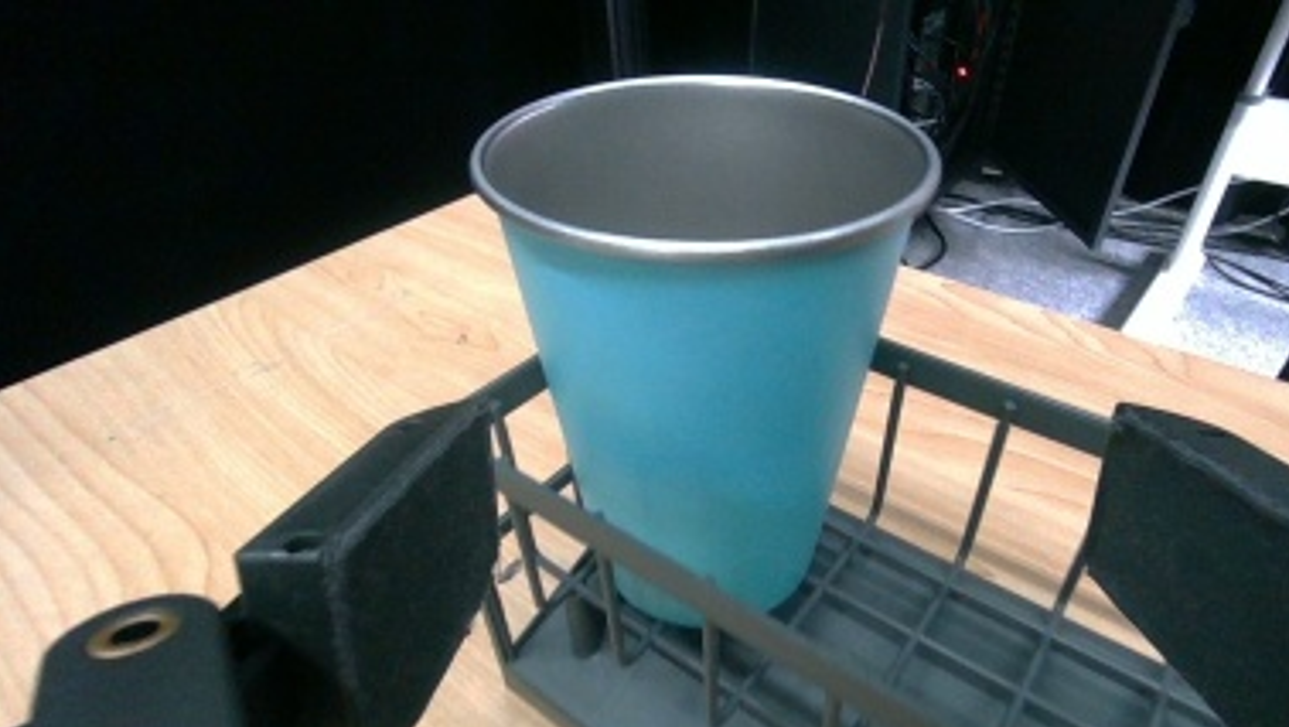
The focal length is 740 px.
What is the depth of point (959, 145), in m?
1.852
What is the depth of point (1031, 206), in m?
1.914
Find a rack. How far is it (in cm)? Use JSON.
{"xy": [919, 725], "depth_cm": 11.1}
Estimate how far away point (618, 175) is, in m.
0.174
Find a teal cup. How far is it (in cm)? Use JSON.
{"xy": [707, 199], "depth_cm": 18.2}
